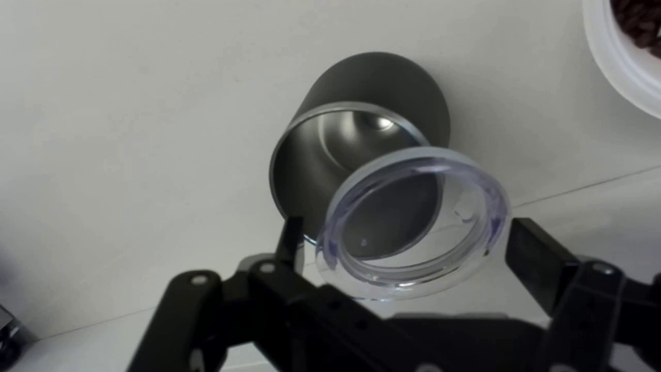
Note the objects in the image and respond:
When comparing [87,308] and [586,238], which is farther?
[87,308]

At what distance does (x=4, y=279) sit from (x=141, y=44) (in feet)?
1.409

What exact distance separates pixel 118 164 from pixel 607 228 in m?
0.402

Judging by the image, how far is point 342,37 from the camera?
0.246m

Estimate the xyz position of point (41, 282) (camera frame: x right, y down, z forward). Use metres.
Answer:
(-0.374, 0.122, 0.487)

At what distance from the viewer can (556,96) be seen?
236mm

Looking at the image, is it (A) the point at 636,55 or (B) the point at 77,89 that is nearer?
(A) the point at 636,55

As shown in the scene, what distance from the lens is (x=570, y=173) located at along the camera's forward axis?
0.259 metres

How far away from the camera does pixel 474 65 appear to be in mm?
237

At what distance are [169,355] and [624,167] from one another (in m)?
0.287

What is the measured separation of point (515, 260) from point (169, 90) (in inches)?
10.59

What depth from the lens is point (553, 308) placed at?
0.415 feet

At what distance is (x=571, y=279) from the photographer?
110 mm

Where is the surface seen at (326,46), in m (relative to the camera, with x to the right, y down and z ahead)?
(-0.004, -0.094, 0.251)

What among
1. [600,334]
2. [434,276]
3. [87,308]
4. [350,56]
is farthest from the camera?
[87,308]

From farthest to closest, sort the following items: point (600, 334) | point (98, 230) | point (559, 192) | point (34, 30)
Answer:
point (98, 230) → point (34, 30) → point (559, 192) → point (600, 334)

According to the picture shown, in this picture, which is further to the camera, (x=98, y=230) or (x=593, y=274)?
(x=98, y=230)

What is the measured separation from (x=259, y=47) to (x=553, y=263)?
221 millimetres

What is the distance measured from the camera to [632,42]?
198 mm

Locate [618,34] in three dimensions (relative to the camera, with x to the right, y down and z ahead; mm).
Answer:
(136, -73, 181)

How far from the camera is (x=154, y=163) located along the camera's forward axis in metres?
0.340

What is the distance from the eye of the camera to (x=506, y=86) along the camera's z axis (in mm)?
239

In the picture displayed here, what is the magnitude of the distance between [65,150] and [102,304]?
0.230 meters
